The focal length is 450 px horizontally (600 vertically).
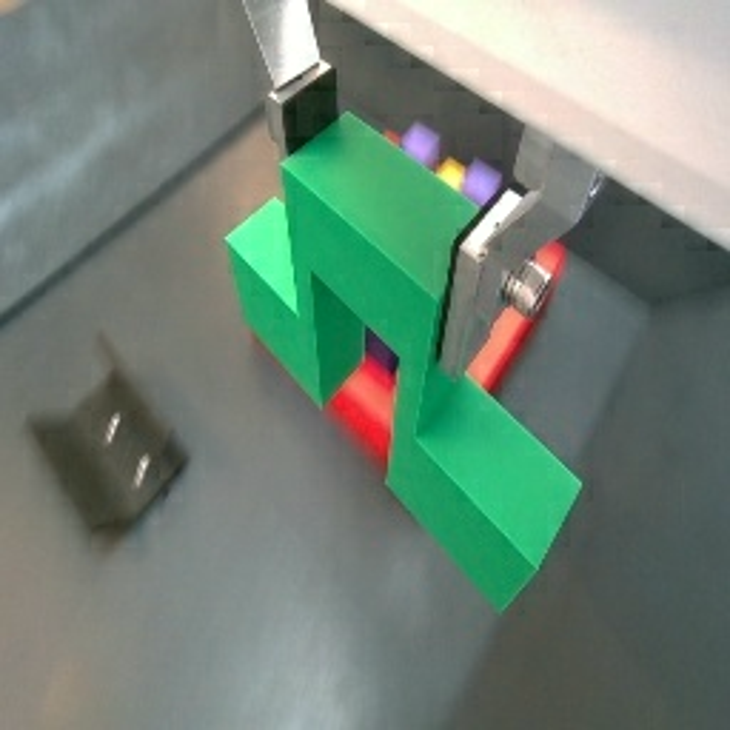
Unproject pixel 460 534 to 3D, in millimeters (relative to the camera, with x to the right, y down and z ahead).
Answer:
(40, 49, 171)

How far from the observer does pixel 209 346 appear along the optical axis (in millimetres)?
473

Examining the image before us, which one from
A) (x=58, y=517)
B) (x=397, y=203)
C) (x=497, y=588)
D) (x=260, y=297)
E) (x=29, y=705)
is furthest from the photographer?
(x=58, y=517)

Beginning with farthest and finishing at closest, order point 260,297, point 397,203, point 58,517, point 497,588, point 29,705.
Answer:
point 58,517
point 29,705
point 260,297
point 497,588
point 397,203

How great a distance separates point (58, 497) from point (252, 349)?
0.671 ft

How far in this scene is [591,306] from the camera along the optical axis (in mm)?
480

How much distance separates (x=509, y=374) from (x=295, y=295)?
31.3 centimetres

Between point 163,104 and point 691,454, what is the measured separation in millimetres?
636

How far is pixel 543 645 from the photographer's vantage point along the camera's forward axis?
0.306m

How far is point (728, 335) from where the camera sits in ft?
1.233

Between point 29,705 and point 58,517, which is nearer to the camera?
point 29,705

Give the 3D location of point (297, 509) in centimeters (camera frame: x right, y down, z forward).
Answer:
(-5.2, 9.6, 39.5)

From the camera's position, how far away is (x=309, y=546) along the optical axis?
1.248 ft

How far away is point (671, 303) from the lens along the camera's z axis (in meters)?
0.452

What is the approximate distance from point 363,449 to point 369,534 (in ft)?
0.200

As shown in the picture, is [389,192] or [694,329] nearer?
[389,192]

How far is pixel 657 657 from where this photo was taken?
0.255 m

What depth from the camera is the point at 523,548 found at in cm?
14.5

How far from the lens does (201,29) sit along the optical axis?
597 mm

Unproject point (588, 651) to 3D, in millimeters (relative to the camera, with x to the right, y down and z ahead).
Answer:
(149, 138, 283)

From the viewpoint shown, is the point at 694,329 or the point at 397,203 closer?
the point at 397,203

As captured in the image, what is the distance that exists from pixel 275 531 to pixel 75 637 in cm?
16.8

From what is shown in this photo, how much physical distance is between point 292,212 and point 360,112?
1.775ft
